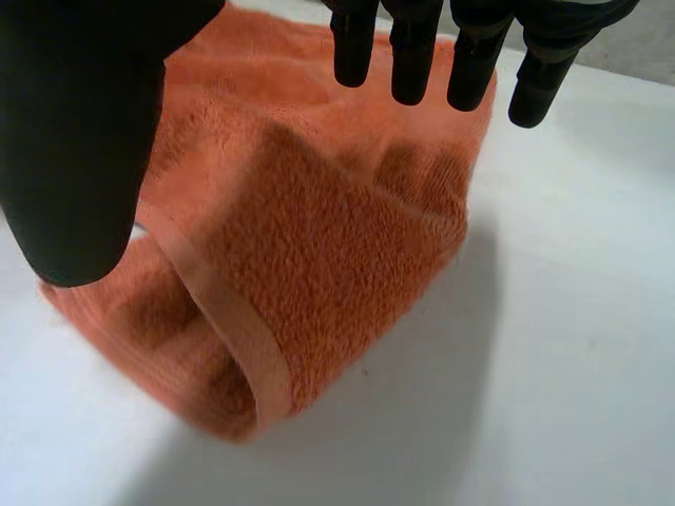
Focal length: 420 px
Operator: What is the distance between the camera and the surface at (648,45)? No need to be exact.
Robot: 22 inches
